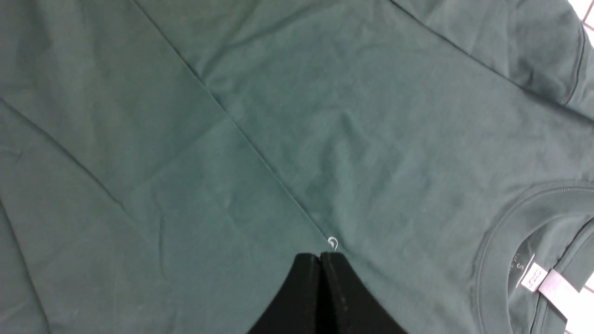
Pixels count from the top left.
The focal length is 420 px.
Find the logo. Give the pixel, then the depth in cm.
Answer:
[332, 242], 32 centimetres
What distance is pixel [456, 180] from the camera at? (Unit: cm)
Answer:
As far as I can tell, pixel [456, 180] is 34 centimetres from the camera.
